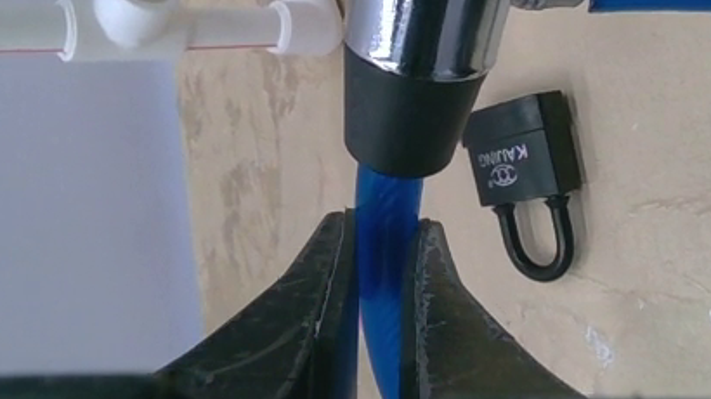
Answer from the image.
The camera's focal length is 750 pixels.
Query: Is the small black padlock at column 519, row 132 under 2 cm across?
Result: no
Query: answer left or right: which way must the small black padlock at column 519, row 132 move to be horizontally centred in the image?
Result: left
